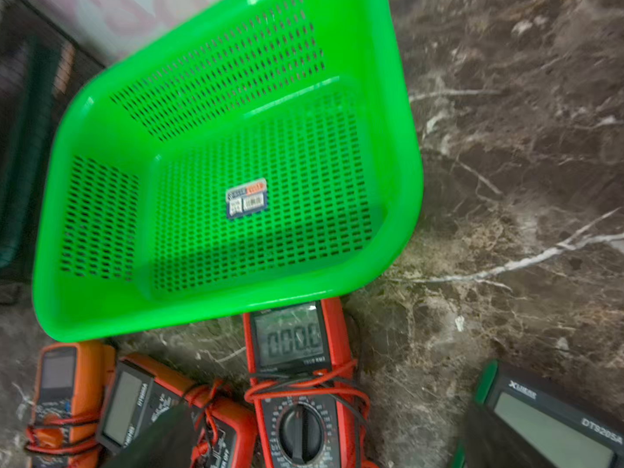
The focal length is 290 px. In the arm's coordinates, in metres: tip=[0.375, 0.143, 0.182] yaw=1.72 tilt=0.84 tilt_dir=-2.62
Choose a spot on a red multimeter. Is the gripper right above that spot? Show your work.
Red multimeter: at (295, 342)
Where the gripper would land: (402, 380)
Error right in the picture ≈ -0.070 m
Error up in the picture ≈ 0.027 m
Picture right, in the arm's axes = (cos(yaw), sin(yaw)) = (cos(1.72), sin(1.72)) = (-0.149, 0.989)
Picture up, in the arm's axes = (-sin(yaw), cos(yaw)) = (-0.989, -0.149)
Move = error right · picture right + error up · picture up = -0.070 · (-0.149, 0.989) + 0.027 · (-0.989, -0.149) = (-0.016, -0.073) m
Target = tip + move = (0.375, 0.143) + (-0.016, -0.073) = (0.359, 0.070) m
Length of the move = √((-0.016)² + (-0.073)²) = 0.075 m
Lined up (within 0.02 m)? 0.075 ≥ 0.02, so no
